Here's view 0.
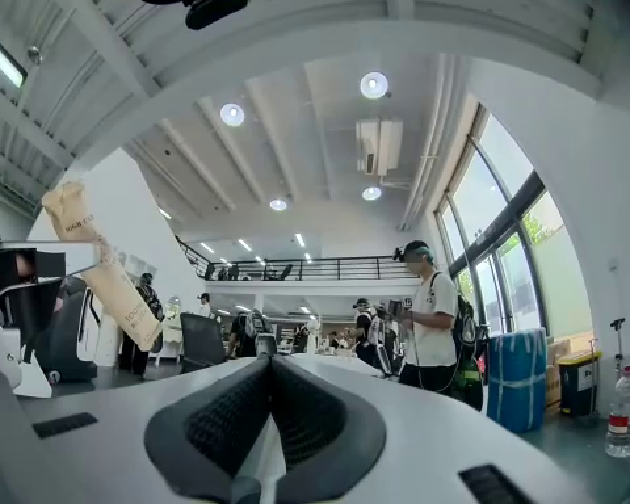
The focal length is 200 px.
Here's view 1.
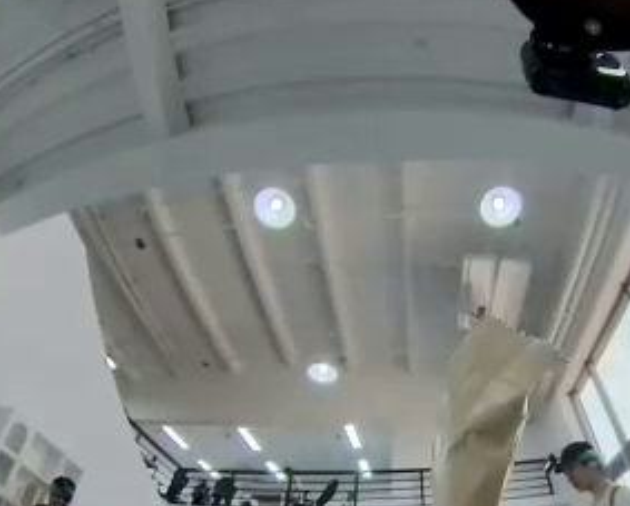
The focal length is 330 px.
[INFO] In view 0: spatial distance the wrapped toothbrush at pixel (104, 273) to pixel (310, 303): 6.5 m
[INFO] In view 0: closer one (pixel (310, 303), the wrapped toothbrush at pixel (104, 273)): the wrapped toothbrush at pixel (104, 273)
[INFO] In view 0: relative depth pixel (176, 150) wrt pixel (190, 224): -2.6 m
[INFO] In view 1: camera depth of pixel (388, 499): 4.6 m
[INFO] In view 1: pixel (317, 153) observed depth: 1.4 m
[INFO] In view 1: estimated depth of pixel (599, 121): 1.1 m
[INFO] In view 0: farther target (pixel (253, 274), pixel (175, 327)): pixel (253, 274)
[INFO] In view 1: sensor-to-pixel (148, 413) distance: 6.9 m
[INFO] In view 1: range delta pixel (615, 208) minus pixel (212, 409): -3.6 m
